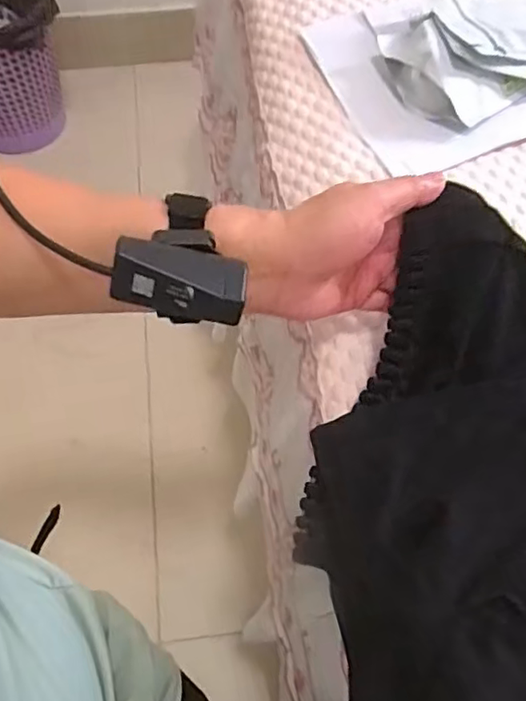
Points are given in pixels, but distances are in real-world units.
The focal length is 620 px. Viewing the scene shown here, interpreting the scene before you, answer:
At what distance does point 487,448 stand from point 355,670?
16.4cm

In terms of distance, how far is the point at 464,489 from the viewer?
0.393m

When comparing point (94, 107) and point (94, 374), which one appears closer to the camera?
point (94, 374)

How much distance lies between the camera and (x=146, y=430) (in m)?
1.010

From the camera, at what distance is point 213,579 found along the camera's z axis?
2.789 ft

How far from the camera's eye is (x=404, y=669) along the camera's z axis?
1.155ft

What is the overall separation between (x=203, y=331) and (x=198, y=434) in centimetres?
17.8

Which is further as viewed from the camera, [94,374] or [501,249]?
[94,374]

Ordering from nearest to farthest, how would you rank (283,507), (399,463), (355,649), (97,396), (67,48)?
(355,649) → (399,463) → (283,507) → (97,396) → (67,48)

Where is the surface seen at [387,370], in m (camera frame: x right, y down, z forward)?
(0.084, 0.014, 0.421)

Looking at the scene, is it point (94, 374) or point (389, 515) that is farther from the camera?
point (94, 374)

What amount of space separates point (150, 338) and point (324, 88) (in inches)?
23.26

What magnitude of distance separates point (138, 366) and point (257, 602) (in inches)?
17.74

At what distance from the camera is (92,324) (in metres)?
1.069

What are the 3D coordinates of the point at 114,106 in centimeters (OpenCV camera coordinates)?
(-33.4, -54.4, 141.9)

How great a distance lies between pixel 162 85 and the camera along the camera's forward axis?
1390mm

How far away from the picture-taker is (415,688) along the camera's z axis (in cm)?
34.6

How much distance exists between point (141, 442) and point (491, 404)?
0.692 meters

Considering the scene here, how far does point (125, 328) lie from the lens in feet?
3.524

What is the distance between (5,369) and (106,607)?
64.7 cm

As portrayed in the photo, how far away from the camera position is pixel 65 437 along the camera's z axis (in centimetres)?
100.0

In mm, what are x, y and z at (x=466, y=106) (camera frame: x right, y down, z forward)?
(174, -208, 548)

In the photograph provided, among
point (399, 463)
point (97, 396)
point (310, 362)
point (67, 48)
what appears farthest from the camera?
point (67, 48)
